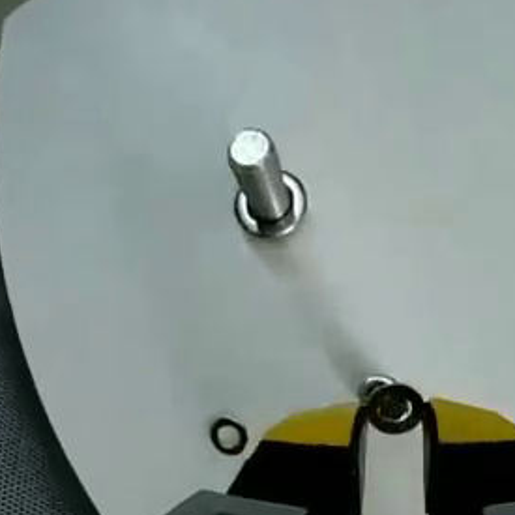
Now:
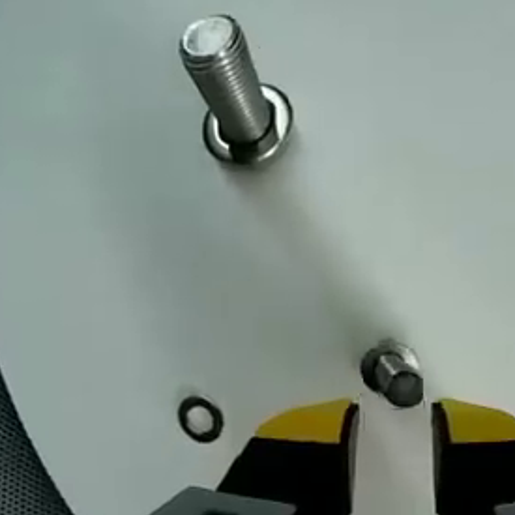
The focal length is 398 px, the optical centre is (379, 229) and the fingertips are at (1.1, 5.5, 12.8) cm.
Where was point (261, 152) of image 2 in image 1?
[281, 229]
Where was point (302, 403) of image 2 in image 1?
[312, 406]
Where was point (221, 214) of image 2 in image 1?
[244, 275]
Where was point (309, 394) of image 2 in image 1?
[319, 401]
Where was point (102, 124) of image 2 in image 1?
[135, 185]
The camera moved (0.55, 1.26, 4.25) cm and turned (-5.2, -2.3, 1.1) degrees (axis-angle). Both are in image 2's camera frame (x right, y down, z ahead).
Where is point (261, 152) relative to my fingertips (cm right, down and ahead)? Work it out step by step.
Same point in image 1: (281, 229)
Lens distortion: too large to triangulate
Estimated depth ≈ 14.7 cm
Right of the camera ≈ -4.6 cm
Down from the camera ≈ -3.0 cm
Offset = (right, down, depth) - fingertips = (-4.6, -3.0, 14.7) - (1.1, 5.5, 12.8) = (-5.7, -8.5, 1.9) cm
Between the fingers? no
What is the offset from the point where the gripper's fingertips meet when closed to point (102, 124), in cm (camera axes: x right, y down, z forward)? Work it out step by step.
Same point in image 1: (135, 185)
Lens distortion: too large to triangulate
Estimated depth ≈ 15.9 cm
Right of the camera ≈ -14.0 cm
Down from the camera ≈ -5.3 cm
Offset = (right, down, depth) - fingertips = (-14.0, -5.3, 15.9) - (1.1, 5.5, 12.8) = (-15.1, -10.8, 3.1) cm
Between the fingers? no
